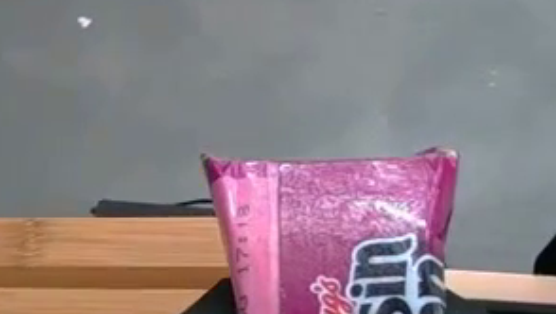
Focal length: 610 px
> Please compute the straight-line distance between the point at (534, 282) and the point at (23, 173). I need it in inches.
They're about 53in apart.
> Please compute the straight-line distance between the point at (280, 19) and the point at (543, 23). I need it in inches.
They're about 27in apart.
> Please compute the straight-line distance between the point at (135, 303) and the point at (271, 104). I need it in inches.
They're about 53in apart.
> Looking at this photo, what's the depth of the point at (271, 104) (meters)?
Approximately 1.54m.
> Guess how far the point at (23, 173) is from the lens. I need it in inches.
That's 58in.
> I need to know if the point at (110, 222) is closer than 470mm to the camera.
Yes.
